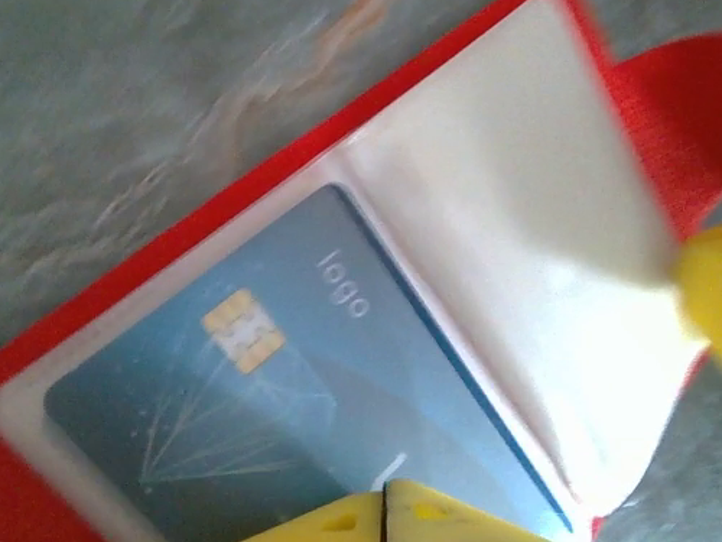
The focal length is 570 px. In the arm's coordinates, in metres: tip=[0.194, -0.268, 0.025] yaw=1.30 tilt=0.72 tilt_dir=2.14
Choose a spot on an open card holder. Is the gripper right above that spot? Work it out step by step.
Open card holder: at (0, 490)
Spot straight below the gripper: (351, 493)
Error right in the image ≈ -0.055 m
Error up in the image ≈ 0.010 m
Image right, in the arm's axes = (cos(yaw), sin(yaw)) = (cos(1.30), sin(1.30)) = (0.267, 0.964)
Image up, in the arm's axes = (-sin(yaw), cos(yaw)) = (-0.964, 0.267)
Move = error right · image right + error up · image up = -0.055 · (0.267, 0.964) + 0.010 · (-0.964, 0.267) = (-0.024, -0.050) m
Target = tip + move = (0.194, -0.268) + (-0.024, -0.050) = (0.170, -0.318) m
Length of the move = √((-0.024)² + (-0.050)²) = 0.055 m
Lined up (within 0.02 m)? 0.055 ≥ 0.02, so no
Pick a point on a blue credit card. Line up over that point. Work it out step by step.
Blue credit card: at (275, 403)
Spot straight below the gripper: (351, 493)
Error right in the image ≈ -0.019 m
Error up in the image ≈ 0.020 m
Image right, in the arm's axes = (cos(yaw), sin(yaw)) = (cos(1.30), sin(1.30)) = (0.267, 0.964)
Image up, in the arm's axes = (-sin(yaw), cos(yaw)) = (-0.964, 0.267)
Move = error right · image right + error up · image up = -0.019 · (0.267, 0.964) + 0.020 · (-0.964, 0.267) = (-0.024, -0.013) m
Target = tip + move = (0.194, -0.268) + (-0.024, -0.013) = (0.170, -0.281) m
Length of the move = √((-0.024)² + (-0.013)²) = 0.027 m
Lined up already (within 0.02 m)? 0.027 ≥ 0.02, so no
